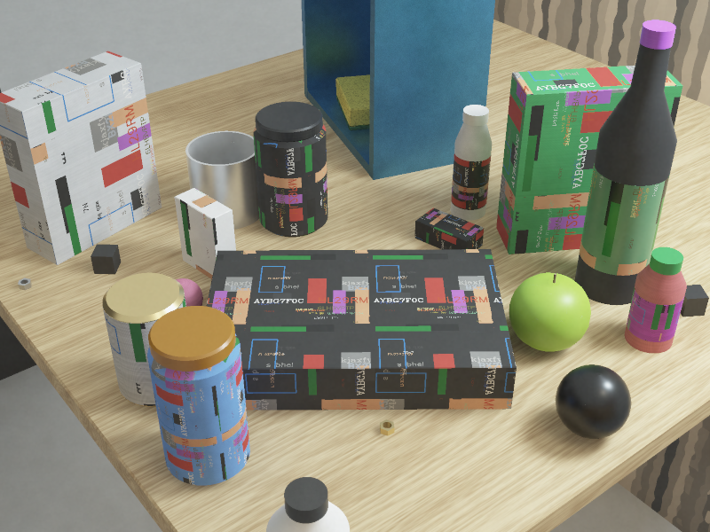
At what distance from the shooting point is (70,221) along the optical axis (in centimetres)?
107.0

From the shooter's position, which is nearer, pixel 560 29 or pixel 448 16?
pixel 448 16

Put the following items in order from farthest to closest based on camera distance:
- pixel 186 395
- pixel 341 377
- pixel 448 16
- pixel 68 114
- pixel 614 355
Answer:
pixel 448 16 → pixel 68 114 → pixel 614 355 → pixel 341 377 → pixel 186 395

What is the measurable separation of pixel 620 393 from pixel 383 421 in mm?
214

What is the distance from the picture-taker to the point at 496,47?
5.263 ft

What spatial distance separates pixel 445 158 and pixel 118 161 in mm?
434

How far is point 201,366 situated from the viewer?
73.0 cm

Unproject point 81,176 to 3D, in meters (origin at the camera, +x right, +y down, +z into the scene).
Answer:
(-0.310, -0.102, 1.058)

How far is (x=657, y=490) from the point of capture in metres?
1.821

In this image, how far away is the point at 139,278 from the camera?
2.858ft

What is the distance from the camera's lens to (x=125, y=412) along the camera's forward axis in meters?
0.883

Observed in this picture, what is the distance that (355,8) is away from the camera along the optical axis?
1384 mm

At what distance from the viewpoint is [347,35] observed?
4.606ft

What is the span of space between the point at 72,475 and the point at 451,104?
3.912 feet

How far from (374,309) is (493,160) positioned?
434 mm

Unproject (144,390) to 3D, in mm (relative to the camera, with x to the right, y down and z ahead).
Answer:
(-197, 116, 872)
